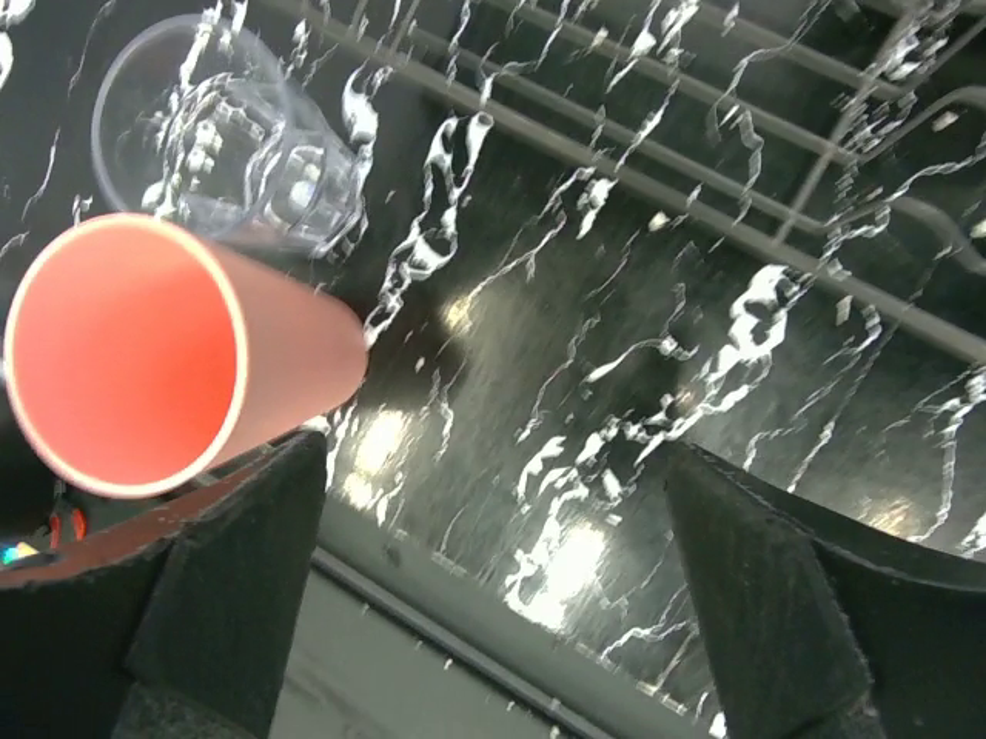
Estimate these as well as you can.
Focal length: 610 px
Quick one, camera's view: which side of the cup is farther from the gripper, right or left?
left
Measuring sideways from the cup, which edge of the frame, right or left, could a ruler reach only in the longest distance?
right
